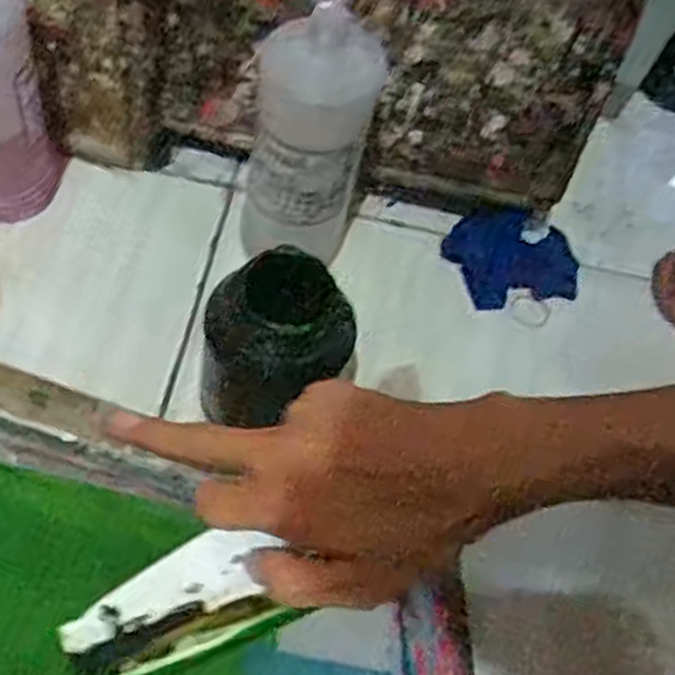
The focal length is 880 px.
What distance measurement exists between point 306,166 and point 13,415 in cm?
29.2

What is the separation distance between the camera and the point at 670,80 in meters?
0.83

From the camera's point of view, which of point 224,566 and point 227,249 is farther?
point 227,249

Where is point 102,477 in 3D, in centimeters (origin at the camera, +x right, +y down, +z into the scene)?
(-12.4, 7.3, 44.8)

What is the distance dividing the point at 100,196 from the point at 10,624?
426mm

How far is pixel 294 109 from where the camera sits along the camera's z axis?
0.56 meters

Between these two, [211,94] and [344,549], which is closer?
[344,549]

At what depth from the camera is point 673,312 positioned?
2.440 feet

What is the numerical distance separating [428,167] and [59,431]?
1.337 ft

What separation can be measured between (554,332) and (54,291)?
409 millimetres

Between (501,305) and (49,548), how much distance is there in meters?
0.43

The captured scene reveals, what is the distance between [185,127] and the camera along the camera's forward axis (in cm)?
71.9

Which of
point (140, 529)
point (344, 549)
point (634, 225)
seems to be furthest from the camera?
point (634, 225)

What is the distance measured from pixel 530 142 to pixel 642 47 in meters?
0.19

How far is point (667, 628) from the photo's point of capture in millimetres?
649

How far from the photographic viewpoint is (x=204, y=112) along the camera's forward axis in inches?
27.64

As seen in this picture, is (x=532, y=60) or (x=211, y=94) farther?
(x=211, y=94)

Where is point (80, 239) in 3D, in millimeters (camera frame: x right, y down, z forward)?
(-219, -84, 721)

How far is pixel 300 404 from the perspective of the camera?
1.324ft

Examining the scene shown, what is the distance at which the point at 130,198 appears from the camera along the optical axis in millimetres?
747

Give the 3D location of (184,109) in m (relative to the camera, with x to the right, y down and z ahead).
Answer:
(-0.126, -0.186, 0.696)

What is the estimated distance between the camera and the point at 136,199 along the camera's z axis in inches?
29.50

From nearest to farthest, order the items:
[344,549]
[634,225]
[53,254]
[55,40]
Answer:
[344,549], [55,40], [53,254], [634,225]
